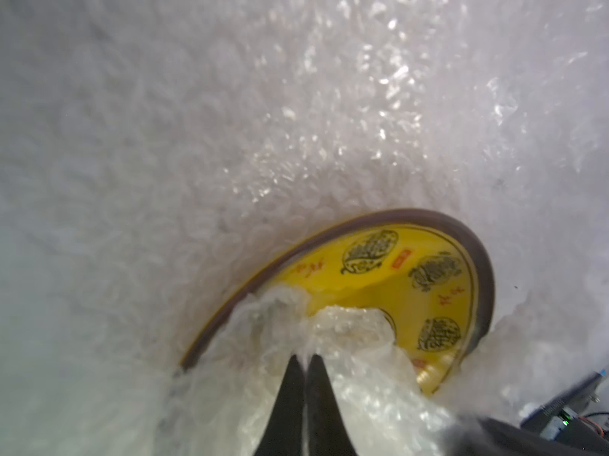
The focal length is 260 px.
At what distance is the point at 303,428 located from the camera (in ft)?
0.23

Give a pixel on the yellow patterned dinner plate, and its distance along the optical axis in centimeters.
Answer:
[404,285], 12.1 centimeters

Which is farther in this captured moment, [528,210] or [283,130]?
[528,210]

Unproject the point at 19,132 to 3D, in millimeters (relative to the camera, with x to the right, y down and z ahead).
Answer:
(-63, -20, 58)

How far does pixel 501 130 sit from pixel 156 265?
5.83 inches

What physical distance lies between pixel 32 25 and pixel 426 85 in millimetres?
107

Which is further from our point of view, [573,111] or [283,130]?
[573,111]

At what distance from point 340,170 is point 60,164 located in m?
0.08

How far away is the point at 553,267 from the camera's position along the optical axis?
0.579 feet

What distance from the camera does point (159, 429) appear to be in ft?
0.33

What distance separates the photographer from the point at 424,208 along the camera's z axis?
0.361ft

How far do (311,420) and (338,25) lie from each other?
102 millimetres

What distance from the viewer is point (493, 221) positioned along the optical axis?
13.3 centimetres

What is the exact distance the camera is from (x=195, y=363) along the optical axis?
9.6 centimetres

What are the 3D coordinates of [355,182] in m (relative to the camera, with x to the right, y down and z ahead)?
(0.019, -0.016, 0.094)

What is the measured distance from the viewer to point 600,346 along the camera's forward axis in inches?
11.30

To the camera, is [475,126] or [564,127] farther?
[564,127]

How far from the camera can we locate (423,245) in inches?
4.45
